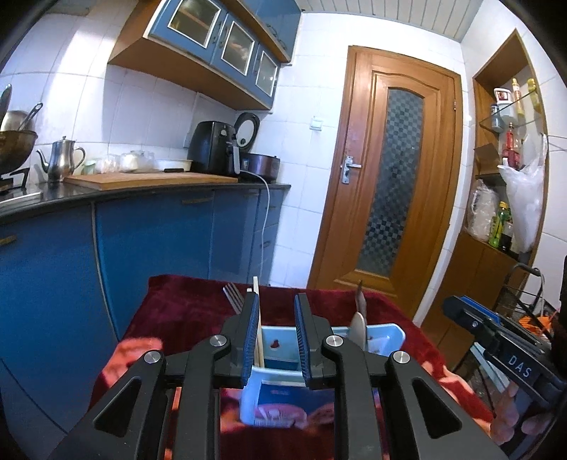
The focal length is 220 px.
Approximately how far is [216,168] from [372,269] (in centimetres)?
115.6

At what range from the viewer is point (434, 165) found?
1.08 m

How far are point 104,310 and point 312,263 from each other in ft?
4.28

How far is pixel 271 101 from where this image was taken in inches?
51.43

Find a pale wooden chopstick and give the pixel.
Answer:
(258, 326)

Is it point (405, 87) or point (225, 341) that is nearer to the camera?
point (225, 341)

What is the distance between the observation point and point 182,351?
270mm

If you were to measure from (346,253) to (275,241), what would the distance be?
51.3 centimetres

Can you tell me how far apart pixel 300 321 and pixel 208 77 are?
3.857ft

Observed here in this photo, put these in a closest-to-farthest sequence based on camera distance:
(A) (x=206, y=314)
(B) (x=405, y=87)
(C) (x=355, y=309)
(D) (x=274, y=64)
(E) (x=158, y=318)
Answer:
(E) (x=158, y=318) → (A) (x=206, y=314) → (C) (x=355, y=309) → (B) (x=405, y=87) → (D) (x=274, y=64)

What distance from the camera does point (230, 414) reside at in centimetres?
20.1

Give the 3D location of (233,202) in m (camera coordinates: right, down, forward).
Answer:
(-0.192, -0.171, 0.914)

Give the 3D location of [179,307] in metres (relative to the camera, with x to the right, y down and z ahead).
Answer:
(-0.184, 0.121, 0.364)

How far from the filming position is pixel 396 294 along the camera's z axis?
1351 millimetres

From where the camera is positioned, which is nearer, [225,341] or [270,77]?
[225,341]

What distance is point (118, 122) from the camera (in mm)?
677

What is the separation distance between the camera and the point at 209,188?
2.389 ft

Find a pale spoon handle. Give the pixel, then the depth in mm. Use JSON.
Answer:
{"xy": [359, 329], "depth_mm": 207}

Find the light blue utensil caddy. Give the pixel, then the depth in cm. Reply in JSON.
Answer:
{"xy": [385, 336], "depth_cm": 24.1}

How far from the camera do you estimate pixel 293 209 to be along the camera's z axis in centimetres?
149.7
